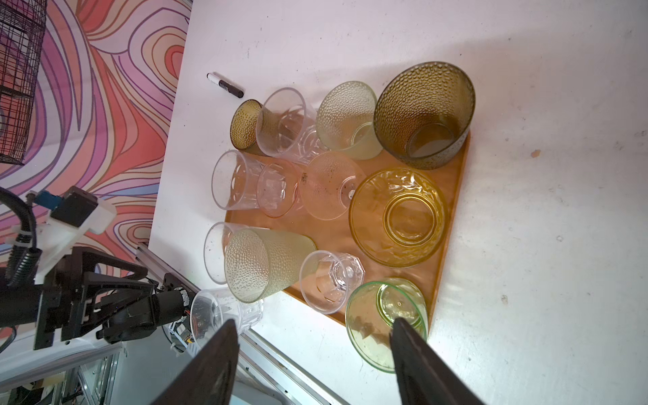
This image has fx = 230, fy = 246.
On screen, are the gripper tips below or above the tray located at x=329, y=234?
Below
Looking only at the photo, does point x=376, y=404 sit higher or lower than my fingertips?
Lower
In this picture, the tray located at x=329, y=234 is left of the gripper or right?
Right
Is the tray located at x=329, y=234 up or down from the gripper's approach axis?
Down
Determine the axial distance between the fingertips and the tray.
215 millimetres
